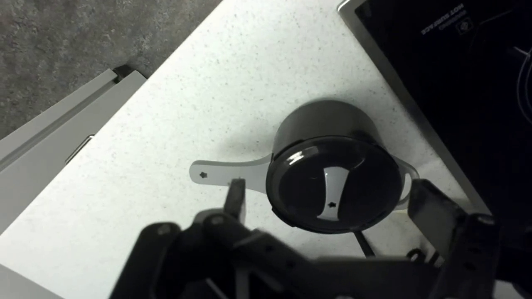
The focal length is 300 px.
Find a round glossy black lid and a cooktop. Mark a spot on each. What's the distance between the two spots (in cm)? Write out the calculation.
Round glossy black lid: pixel (335, 182), depth ≈ 23.9 cm
Cooktop: pixel (447, 47), depth ≈ 26.3 cm
Offset in the image plane ≈ 15.3 cm
Depth offset = 26.3 − 23.9 = 2.4 cm
Total distance = √(offset in the image plane² + depth offset²) = √(15.3² + 2.4²) = 15.5 cm
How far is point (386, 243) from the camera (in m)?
0.415
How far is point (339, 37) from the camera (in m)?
0.269
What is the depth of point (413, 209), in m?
0.152
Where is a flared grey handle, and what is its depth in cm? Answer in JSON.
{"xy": [407, 169], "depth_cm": 25.4}
